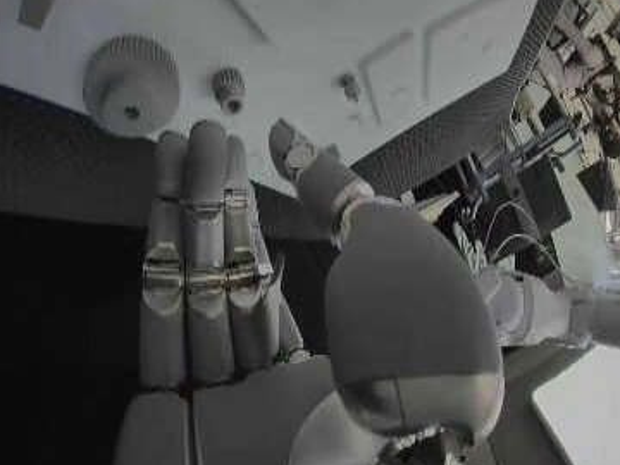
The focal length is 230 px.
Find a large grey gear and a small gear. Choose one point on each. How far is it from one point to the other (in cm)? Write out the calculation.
Large grey gear: pixel (124, 81), depth ≈ 9.1 cm
Small gear: pixel (228, 86), depth ≈ 13.2 cm
Offset across the image ≈ 4.8 cm
Depth offset = 13.2 - 9.1 = 4.1 cm
Distance = sqrt(offset across the image^2 + depth offset^2) = sqrt(4.8^2 + 4.1^2) = 6.3 cm
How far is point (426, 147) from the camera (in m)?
0.420
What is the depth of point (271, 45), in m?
0.134
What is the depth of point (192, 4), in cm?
9.0
